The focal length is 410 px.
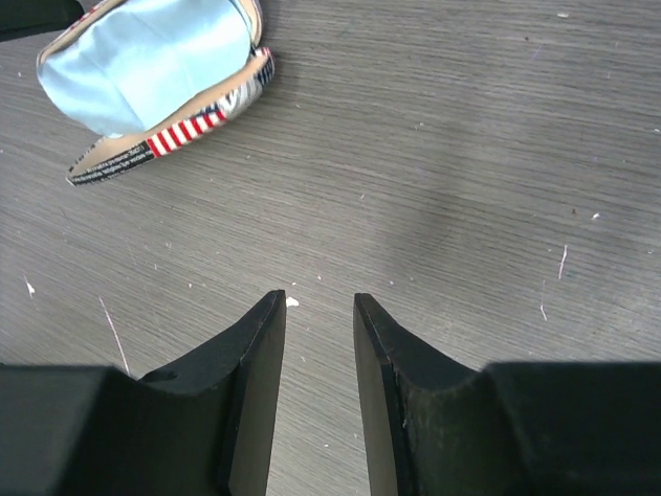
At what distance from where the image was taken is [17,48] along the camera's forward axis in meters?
0.337

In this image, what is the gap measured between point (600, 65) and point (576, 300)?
0.348 ft

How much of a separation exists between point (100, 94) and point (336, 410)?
0.240 meters

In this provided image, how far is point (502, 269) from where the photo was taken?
207 mm

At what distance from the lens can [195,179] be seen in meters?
0.279

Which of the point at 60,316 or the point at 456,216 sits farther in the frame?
the point at 60,316

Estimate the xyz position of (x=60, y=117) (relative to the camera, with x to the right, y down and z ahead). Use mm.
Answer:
(-218, -105, 327)

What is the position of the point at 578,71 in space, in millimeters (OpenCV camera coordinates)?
(110, -78, 183)

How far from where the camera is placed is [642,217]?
0.181 m

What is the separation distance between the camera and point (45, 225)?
1.161 feet

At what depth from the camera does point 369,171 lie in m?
0.229

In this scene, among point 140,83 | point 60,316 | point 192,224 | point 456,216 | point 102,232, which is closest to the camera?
point 456,216

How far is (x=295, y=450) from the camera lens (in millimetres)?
276

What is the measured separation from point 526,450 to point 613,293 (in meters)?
0.197

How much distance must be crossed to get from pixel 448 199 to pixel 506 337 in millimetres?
77

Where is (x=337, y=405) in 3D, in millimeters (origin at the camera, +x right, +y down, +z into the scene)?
(5, 99, 257)

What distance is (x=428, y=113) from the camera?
212 millimetres

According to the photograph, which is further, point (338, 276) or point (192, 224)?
point (192, 224)

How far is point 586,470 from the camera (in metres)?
0.030

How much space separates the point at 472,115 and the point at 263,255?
147 millimetres

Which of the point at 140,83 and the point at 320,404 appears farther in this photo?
the point at 320,404

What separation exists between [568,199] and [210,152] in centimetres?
21.0

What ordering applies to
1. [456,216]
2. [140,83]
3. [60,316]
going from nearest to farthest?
[456,216]
[140,83]
[60,316]
